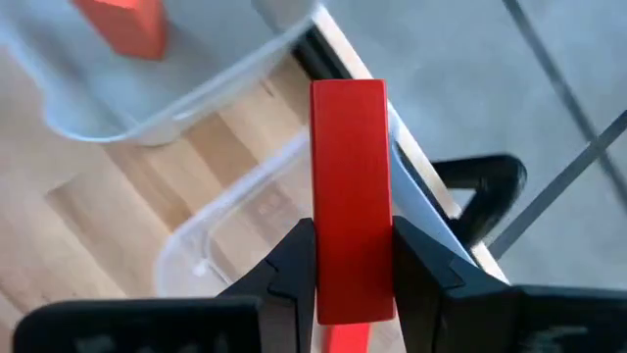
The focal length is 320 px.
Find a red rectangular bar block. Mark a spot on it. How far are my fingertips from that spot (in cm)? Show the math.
Where the fingertips would meet: pixel (348, 232), depth ≈ 10.9 cm
Red rectangular bar block: pixel (349, 196), depth ≈ 9.6 cm
Ahead = object depth - fingertip depth = 9.6 - 10.9 = -1.3 cm
Right of the fingertips ≈ -0.1 cm
Down from the fingertips ≈ -1.3 cm
Distance = √(ahead² + right² + down²) = √((-1.3)² + (-0.1)² + (-1.3)²) = 1.8 cm
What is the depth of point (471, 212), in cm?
23.5
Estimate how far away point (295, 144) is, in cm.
23.5
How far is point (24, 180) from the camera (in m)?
0.19
